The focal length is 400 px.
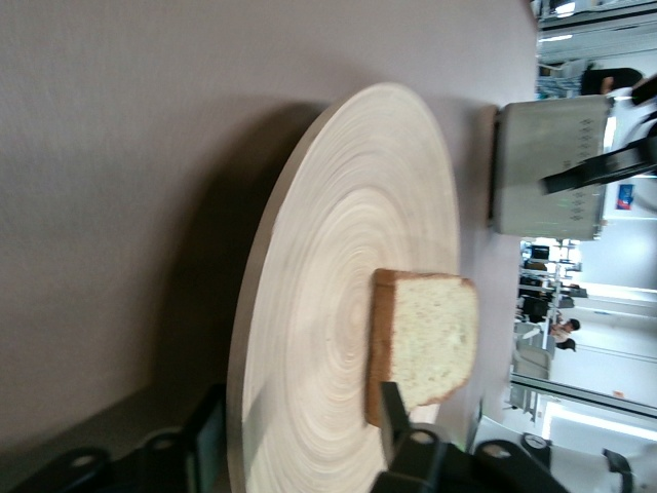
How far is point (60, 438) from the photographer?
0.13m

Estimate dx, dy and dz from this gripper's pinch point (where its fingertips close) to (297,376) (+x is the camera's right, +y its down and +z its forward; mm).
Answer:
(-7, 0, 34)

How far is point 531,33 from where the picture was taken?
103.7 centimetres

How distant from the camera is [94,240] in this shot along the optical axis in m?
0.13

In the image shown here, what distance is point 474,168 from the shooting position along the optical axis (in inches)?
24.38

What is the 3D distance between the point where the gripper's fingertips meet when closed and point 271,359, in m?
0.02

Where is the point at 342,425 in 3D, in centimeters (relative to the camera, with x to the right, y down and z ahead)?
(0.7, 11.5, 26.1)

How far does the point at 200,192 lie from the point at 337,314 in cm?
11.5

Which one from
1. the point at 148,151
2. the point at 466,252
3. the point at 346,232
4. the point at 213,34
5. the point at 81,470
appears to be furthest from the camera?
the point at 466,252

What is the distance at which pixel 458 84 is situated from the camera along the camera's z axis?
49.3cm

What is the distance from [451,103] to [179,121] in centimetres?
39.8

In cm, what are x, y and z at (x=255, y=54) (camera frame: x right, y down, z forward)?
(-3.6, -9.3, 18.8)

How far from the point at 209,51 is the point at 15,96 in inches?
3.05

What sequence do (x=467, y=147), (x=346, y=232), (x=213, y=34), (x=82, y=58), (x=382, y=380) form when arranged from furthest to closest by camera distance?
(x=467, y=147)
(x=382, y=380)
(x=346, y=232)
(x=213, y=34)
(x=82, y=58)

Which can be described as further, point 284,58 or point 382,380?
point 382,380

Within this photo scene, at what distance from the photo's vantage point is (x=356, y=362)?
10.88 inches

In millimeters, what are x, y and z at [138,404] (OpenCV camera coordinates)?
(-74, 58, 151)

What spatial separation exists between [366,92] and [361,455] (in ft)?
0.81

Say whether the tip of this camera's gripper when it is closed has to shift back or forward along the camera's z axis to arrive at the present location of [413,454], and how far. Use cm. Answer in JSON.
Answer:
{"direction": "back", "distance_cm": 5.9}

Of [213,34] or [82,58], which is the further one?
[213,34]

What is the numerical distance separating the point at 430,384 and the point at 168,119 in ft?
0.90

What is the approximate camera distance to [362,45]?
277 millimetres

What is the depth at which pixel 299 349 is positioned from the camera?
7.82 inches

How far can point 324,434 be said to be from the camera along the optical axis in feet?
0.78

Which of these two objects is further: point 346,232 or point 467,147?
point 467,147

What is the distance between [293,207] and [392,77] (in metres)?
0.22

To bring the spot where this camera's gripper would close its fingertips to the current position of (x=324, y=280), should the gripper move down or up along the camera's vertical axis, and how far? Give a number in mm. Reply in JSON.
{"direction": "up", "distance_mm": 46}
